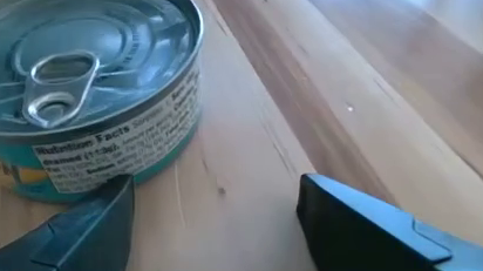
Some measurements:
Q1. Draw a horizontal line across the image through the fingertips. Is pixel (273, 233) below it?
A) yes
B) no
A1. A

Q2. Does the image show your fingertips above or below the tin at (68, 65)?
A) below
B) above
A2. A

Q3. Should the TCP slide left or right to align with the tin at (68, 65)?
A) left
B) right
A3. A

